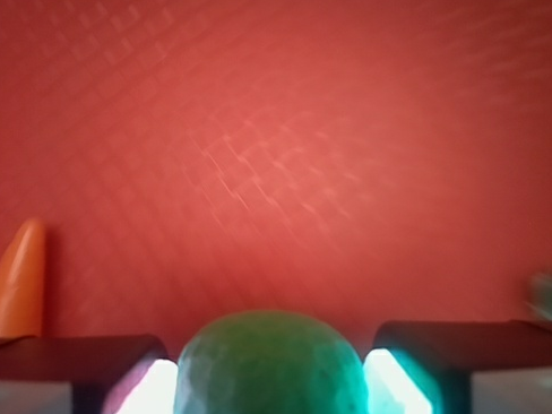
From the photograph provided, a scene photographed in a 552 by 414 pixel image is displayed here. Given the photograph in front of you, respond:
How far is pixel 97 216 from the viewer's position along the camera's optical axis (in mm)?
127

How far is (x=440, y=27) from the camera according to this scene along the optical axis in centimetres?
13.4

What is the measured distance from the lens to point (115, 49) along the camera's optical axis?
0.130 meters

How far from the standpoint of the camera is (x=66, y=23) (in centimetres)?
13.0

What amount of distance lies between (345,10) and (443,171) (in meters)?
0.066

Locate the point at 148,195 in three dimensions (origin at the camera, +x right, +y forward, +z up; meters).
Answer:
(-0.044, 0.128, 0.004)

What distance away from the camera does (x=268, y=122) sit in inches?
5.14

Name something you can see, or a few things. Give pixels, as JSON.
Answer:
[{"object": "green ball", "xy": [274, 400]}]

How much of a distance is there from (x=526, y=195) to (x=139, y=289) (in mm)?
140

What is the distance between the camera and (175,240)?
127mm

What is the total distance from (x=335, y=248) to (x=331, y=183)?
22 mm

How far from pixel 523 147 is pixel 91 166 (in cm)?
15.3

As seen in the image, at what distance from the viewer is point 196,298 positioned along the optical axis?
12.6cm

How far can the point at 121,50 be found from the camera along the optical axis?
131mm

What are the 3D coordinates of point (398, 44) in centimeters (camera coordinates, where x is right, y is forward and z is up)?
(4.3, 13.3, 5.7)
